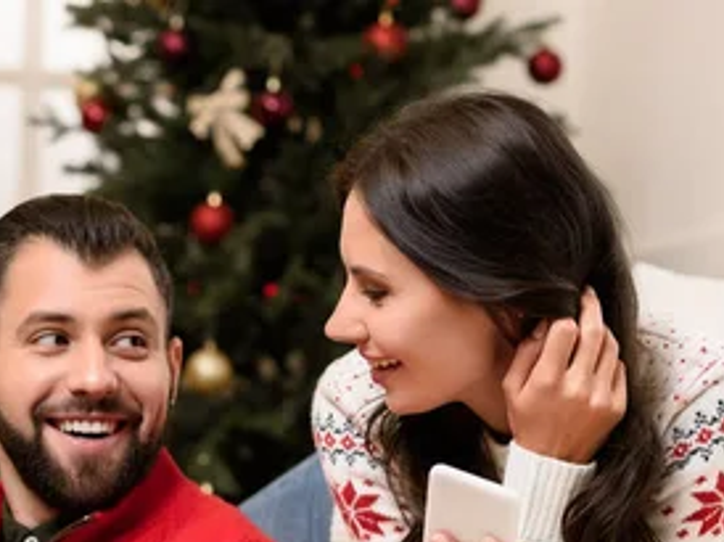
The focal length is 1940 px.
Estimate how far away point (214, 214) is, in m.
3.041
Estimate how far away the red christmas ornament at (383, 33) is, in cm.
302.7
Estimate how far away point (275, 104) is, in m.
3.039
